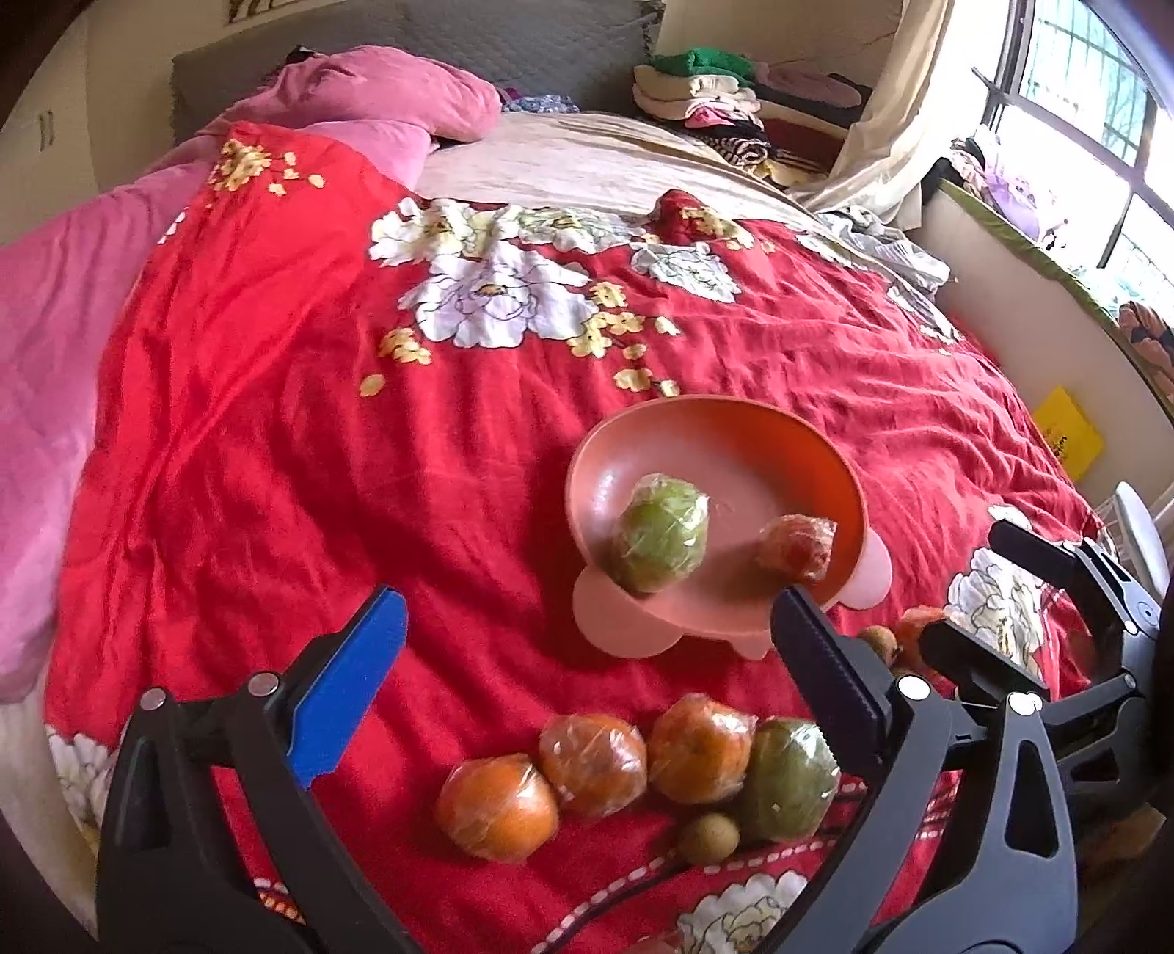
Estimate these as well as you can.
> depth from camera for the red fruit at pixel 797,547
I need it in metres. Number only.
0.191
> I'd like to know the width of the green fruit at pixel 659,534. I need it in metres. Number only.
0.040
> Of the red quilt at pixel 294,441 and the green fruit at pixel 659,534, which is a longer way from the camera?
red quilt
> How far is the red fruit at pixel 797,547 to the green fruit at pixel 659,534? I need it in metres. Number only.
0.069
